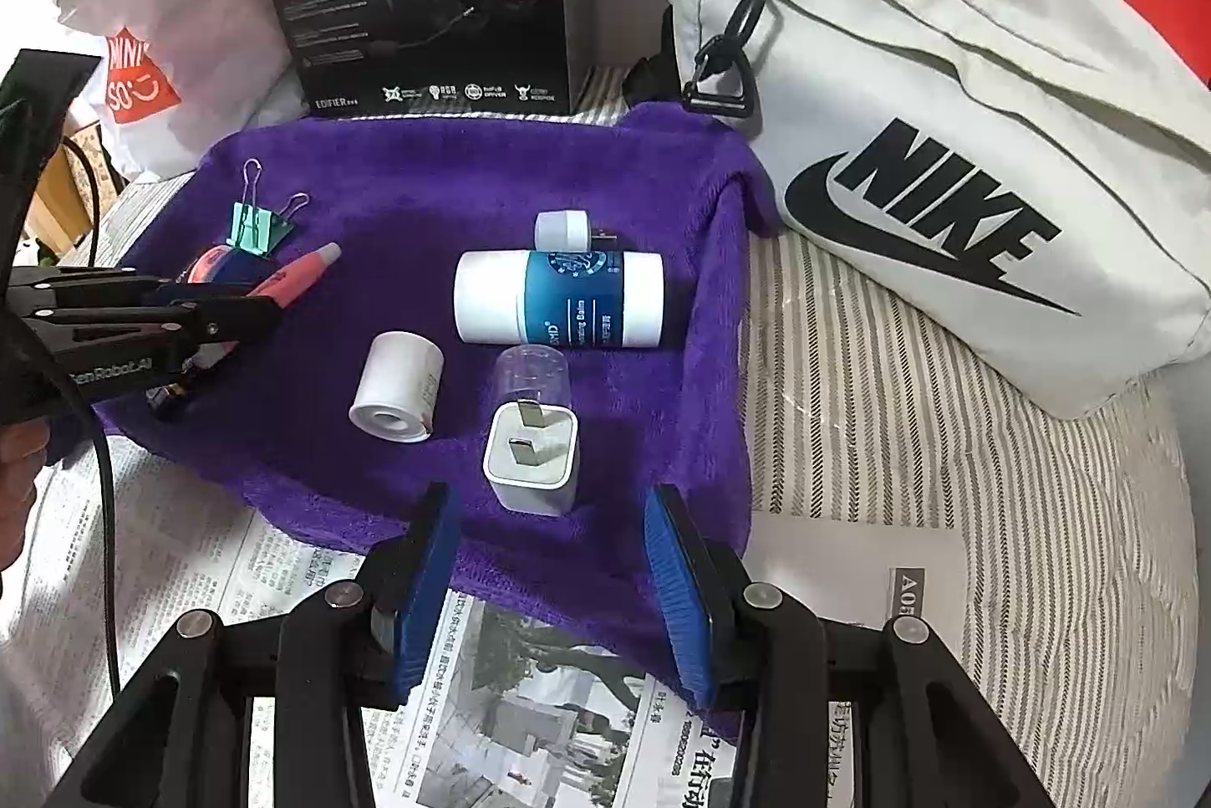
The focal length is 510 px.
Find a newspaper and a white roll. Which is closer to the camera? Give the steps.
Newspaper: pixel (535, 761), depth ≈ 12.5 cm
White roll: pixel (400, 380), depth ≈ 17.1 cm
Compare the depths: 12.5 < 17.1
Closer to the camera: newspaper
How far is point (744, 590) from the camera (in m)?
0.077
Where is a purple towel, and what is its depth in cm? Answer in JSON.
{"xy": [409, 195], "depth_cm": 26.6}
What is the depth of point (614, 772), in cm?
12.1
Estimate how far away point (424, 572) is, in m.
0.084
